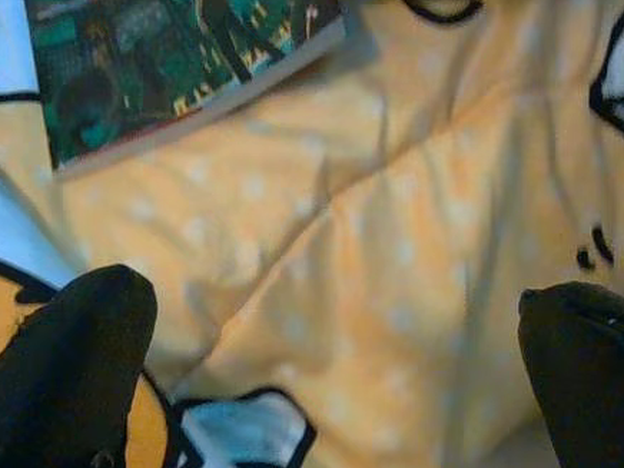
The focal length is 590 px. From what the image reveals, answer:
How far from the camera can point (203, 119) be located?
0.793ft

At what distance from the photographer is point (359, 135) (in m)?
0.240

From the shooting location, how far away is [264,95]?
24.3cm

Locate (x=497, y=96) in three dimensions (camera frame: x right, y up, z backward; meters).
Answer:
(0.075, 0.056, -0.242)

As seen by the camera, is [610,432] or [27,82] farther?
[27,82]

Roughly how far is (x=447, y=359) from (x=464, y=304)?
0.080 ft

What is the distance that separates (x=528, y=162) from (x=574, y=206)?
0.105 feet

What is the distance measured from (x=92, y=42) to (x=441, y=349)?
0.205 m

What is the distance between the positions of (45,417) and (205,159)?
18.4cm

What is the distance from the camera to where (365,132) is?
0.787ft

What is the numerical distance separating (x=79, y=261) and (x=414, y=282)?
13.4 cm

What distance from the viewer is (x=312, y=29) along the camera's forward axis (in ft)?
0.748

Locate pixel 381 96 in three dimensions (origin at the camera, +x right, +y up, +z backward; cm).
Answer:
(2.8, 5.6, -24.1)

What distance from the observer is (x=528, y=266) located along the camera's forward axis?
256 mm

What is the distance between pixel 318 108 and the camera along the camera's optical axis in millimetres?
241

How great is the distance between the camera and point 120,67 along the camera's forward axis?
0.841ft

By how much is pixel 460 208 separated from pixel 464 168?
16 millimetres

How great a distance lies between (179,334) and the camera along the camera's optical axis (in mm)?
226

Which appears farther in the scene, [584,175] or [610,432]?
[584,175]

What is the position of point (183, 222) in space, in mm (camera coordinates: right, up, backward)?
(-51, 4, -231)
